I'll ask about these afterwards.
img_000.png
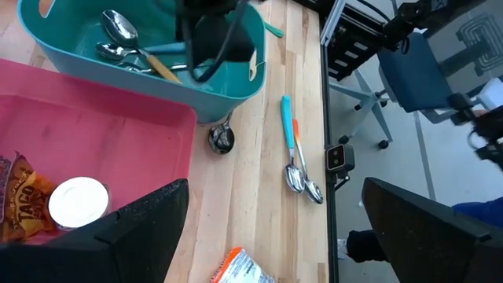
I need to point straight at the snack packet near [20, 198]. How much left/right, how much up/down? Left 208 mm, down 60 mm
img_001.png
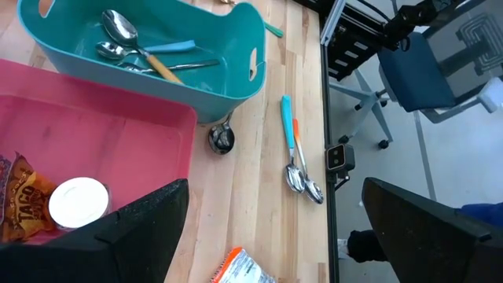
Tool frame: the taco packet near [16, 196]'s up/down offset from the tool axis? Down 57 mm
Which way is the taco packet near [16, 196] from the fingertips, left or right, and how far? Left 207 mm
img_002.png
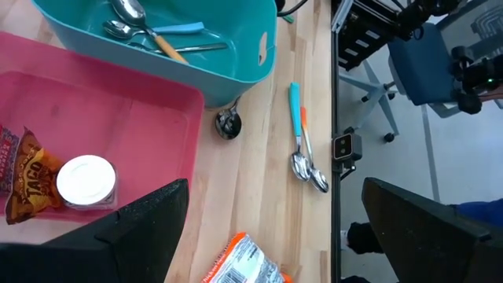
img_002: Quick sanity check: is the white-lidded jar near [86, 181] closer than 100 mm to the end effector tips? No
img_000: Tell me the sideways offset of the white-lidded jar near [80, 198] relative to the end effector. Left 162 mm
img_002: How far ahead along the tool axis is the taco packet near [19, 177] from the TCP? 84 mm
